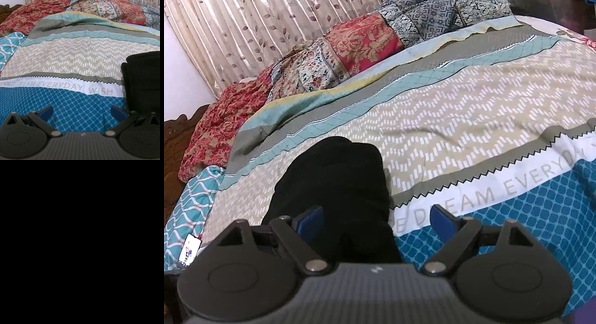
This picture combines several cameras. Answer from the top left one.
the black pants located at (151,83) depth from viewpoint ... 15 cm
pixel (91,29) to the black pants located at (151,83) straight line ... 45 cm
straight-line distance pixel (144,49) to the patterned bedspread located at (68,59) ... 34 cm
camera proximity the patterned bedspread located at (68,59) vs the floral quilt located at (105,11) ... The patterned bedspread
